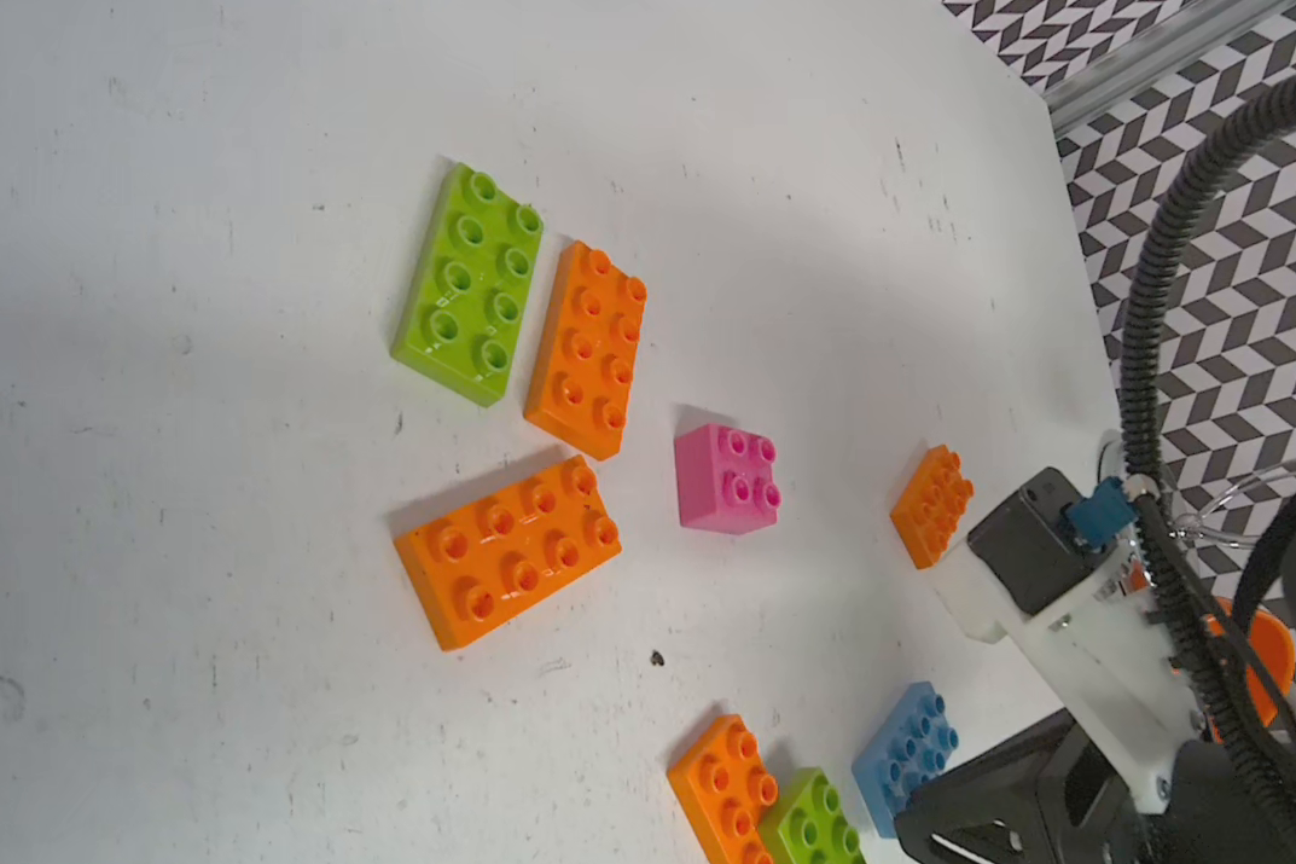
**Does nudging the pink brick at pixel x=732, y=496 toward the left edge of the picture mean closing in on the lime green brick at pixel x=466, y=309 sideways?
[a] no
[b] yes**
[b] yes

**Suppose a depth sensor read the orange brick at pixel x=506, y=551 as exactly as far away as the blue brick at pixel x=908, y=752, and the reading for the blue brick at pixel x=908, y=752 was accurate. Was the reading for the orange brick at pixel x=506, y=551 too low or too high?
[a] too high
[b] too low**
[a] too high

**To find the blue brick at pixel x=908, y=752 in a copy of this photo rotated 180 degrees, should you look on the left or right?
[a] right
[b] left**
[b] left

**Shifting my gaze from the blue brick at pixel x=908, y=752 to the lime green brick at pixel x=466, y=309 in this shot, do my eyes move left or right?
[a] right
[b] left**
[b] left

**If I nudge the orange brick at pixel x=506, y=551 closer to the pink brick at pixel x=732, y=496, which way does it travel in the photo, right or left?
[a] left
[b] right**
[b] right

